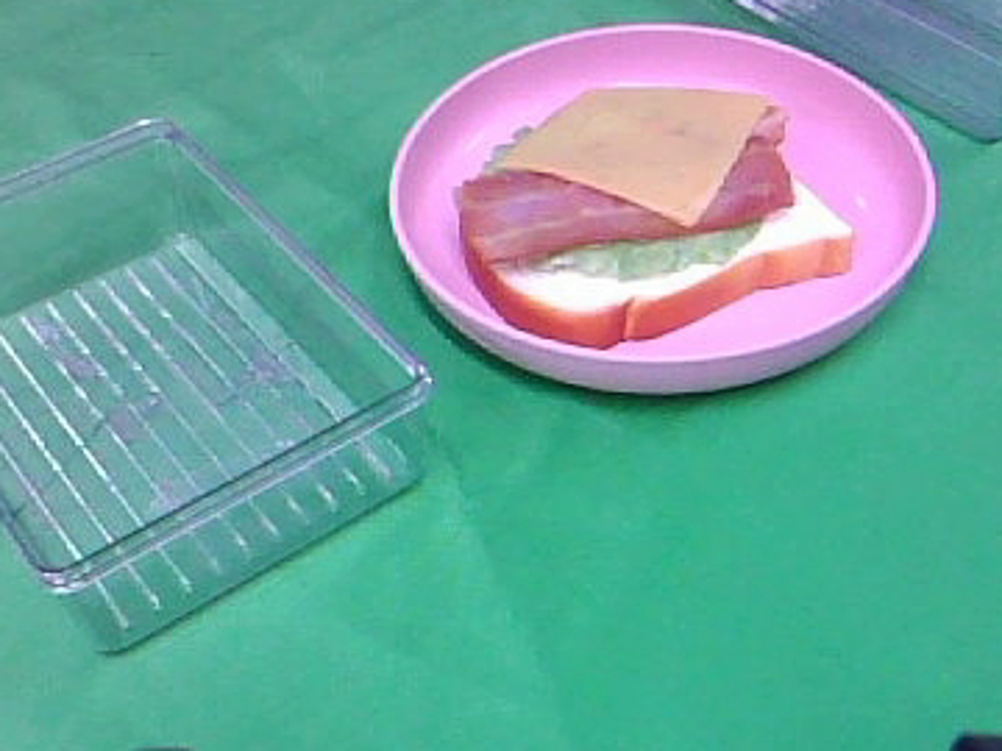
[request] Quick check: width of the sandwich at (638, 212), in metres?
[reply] 0.128 metres
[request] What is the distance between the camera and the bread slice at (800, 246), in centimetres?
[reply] Its depth is about 52.0 centimetres.
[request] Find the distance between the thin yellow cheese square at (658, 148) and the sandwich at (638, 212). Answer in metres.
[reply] Around 0.040 metres.
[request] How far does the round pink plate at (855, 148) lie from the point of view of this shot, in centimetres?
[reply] It's roughly 56.7 centimetres from the lens.
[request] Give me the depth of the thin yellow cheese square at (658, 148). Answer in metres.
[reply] Approximately 0.542 metres.
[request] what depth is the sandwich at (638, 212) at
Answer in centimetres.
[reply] Roughly 51.7 centimetres.
